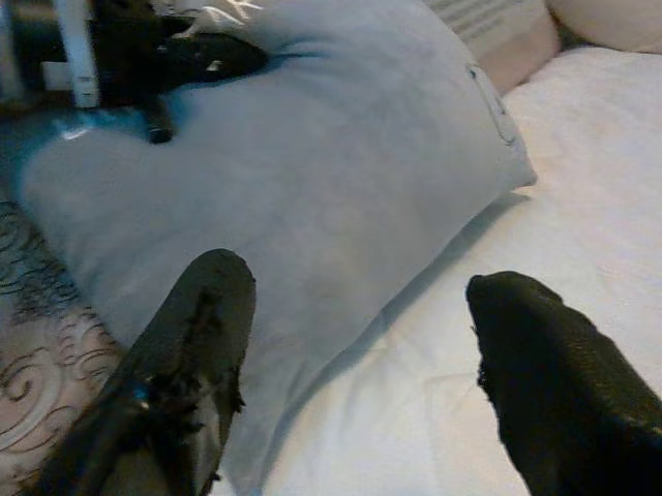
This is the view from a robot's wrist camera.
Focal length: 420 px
is point <418, 18> nearer to camera compared to point <95, 223>
(yes/no)
Answer:
no
How far is point <38, 194> from me, looking through this camera, in millimeters? Roughly is fine.
Answer:
approx. 238 mm
ok so point <382, 161> and point <176, 357>, which one is further away from the camera in this shot
Answer:
point <382, 161>
what depth is point <260, 126> at
Answer in millimeters. Roughly is fine.
Answer:
approx. 253 mm
